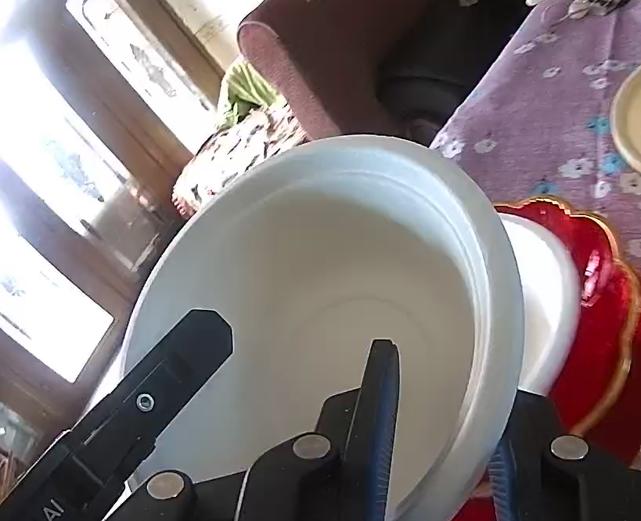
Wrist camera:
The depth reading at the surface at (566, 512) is 63 mm.
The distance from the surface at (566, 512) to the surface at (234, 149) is 2447 mm.
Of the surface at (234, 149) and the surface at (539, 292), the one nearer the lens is the surface at (539, 292).
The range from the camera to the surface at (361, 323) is 163 mm.
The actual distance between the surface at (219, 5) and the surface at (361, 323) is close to 3209 mm.
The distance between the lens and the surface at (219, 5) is 2806 mm.
